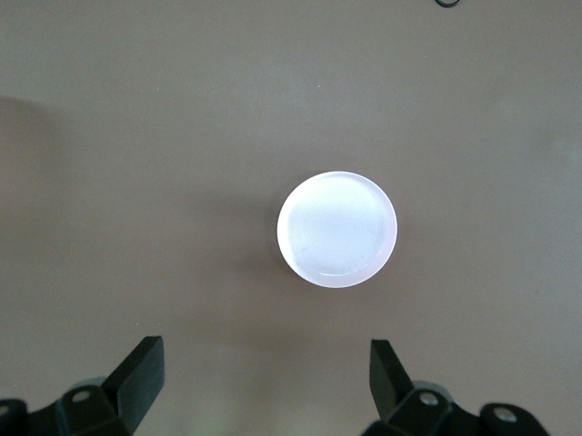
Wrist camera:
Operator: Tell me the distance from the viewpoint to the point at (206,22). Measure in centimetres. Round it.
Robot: Maybe 51 cm.
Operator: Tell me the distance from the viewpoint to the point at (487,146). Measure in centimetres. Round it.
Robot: I'd estimate 54 cm.
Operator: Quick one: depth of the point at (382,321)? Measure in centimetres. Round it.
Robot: It's 59 cm away.
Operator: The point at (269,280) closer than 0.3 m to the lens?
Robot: No.
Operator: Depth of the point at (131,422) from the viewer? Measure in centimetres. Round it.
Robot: About 12 cm.
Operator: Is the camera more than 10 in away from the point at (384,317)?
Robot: Yes.
